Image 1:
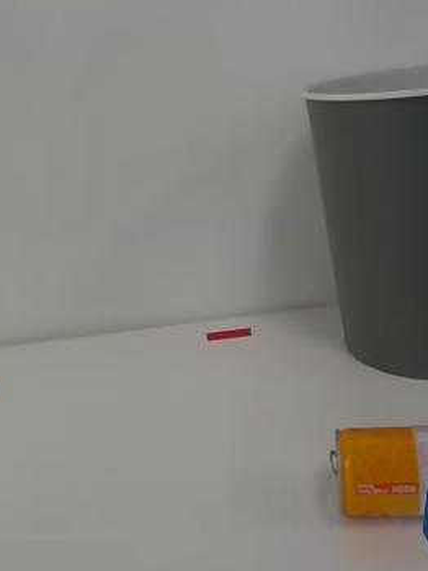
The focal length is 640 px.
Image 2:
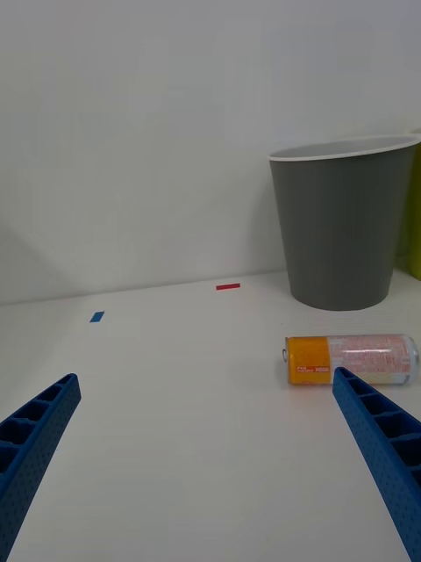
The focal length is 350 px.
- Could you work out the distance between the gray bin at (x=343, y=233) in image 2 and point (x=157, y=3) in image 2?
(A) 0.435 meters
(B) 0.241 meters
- (A) 0.435 meters
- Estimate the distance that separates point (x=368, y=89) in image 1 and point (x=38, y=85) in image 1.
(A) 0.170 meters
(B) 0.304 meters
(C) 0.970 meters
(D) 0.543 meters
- (B) 0.304 meters
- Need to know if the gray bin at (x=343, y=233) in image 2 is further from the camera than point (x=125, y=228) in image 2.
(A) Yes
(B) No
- (B) No
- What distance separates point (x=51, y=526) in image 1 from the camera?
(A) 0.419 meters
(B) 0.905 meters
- (A) 0.419 meters
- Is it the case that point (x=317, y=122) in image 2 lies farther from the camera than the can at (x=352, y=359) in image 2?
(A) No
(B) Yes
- (B) Yes
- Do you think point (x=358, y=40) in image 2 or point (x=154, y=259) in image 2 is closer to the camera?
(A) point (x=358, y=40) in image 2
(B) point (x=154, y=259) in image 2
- (A) point (x=358, y=40) in image 2
